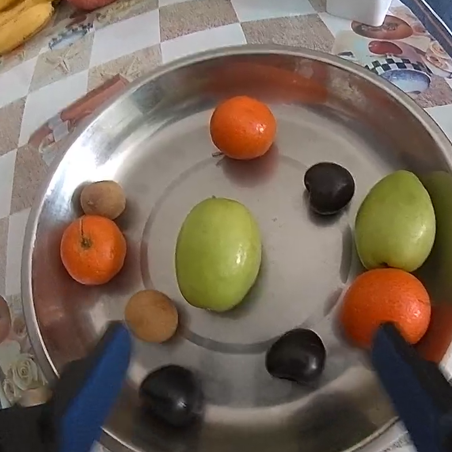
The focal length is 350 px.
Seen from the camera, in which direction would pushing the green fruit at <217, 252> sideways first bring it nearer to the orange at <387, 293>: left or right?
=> Right
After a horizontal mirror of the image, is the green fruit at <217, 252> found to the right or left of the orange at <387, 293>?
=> Right
